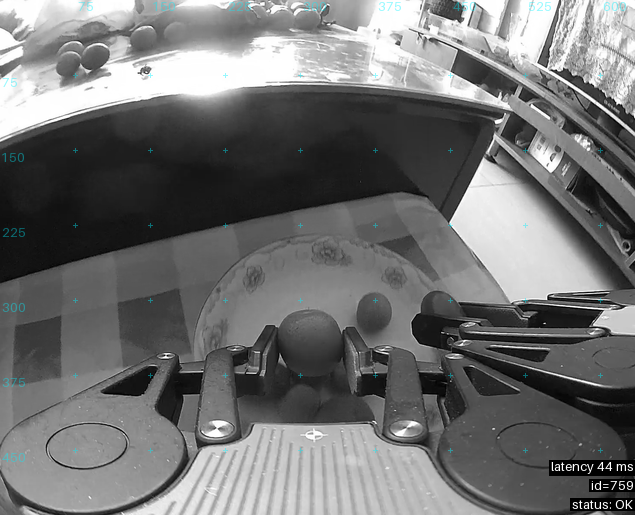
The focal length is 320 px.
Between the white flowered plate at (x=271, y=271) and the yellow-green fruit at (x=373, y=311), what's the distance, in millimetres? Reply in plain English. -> Roughly 83 mm in a straight line.
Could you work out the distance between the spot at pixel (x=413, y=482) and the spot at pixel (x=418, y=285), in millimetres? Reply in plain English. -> It comes to 209 mm.
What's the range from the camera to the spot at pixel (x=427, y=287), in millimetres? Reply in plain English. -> Looks like 240 mm.
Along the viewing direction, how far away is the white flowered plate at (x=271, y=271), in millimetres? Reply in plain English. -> Looks like 245 mm.
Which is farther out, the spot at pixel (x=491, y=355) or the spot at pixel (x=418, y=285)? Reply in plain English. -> My answer is the spot at pixel (x=418, y=285).
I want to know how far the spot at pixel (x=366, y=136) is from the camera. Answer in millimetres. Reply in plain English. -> Its depth is about 267 mm.
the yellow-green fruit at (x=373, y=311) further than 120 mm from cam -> yes
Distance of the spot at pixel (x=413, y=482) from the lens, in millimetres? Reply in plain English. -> Roughly 46 mm from the viewpoint.
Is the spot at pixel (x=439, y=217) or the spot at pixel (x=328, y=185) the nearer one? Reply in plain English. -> The spot at pixel (x=328, y=185) sits closer.
